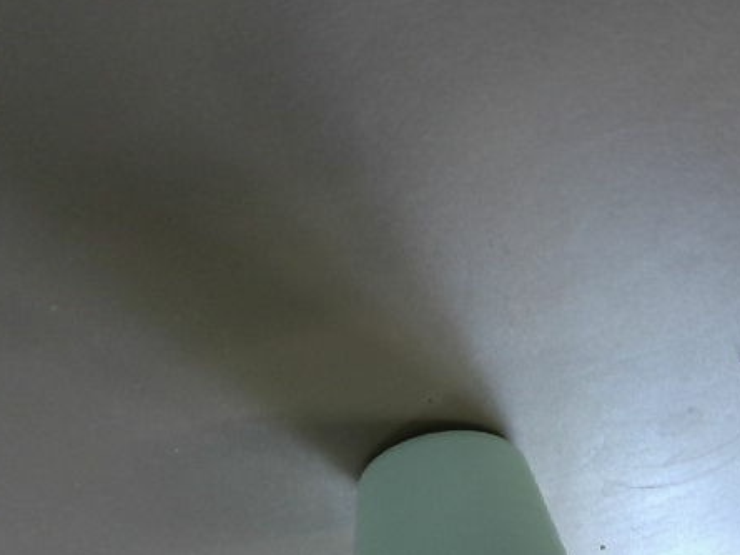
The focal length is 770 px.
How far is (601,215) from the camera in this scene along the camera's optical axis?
178mm

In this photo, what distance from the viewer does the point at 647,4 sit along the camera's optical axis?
141 millimetres

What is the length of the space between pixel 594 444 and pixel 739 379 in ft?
0.165

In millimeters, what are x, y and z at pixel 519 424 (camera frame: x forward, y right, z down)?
(238, 47, 46)

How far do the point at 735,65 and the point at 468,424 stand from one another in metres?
0.129

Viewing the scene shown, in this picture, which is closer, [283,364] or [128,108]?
[128,108]

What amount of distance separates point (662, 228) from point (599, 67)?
0.167ft

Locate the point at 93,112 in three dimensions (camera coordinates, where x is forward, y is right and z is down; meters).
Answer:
(0.148, -0.052, -0.031)

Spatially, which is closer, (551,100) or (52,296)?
(551,100)

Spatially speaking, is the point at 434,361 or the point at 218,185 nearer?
the point at 218,185

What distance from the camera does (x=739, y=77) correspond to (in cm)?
15.4

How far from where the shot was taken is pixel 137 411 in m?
0.216

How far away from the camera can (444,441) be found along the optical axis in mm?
228

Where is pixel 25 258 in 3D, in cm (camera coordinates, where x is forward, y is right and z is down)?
(17.3, -7.5, -0.4)

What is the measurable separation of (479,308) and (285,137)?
0.071m

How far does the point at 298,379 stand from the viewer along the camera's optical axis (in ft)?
0.697

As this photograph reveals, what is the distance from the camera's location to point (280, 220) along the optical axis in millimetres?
171

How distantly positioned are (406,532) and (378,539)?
0.011 meters

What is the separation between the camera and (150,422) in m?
0.221

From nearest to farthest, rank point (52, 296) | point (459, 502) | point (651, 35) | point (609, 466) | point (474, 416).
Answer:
point (651, 35), point (52, 296), point (459, 502), point (474, 416), point (609, 466)

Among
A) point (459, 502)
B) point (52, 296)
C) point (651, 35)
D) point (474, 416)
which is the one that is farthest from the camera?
point (474, 416)

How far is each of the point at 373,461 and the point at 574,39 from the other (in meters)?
0.147

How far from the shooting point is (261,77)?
0.478ft
